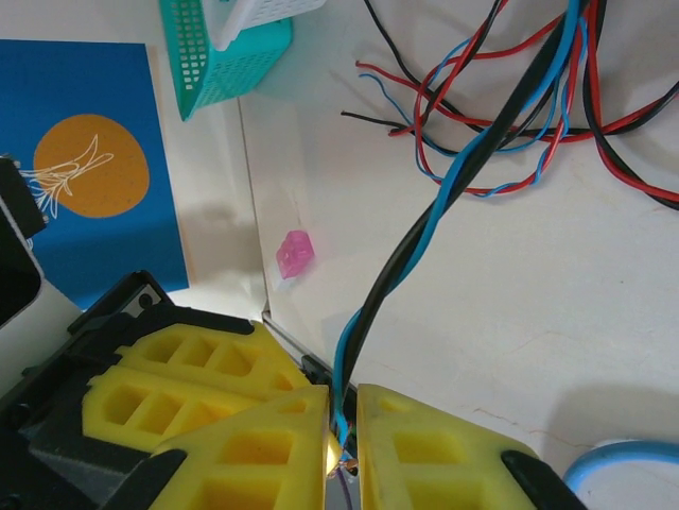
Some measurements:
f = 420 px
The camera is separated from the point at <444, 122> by 28.5 centimetres.
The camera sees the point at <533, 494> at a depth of 5.4 centimetres.
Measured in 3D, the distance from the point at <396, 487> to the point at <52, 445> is 8.6 centimetres.
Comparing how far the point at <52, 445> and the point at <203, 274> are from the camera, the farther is the point at <203, 274>.
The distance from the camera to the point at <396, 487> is 5.6 centimetres.
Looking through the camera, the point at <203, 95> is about 51.6 centimetres away.
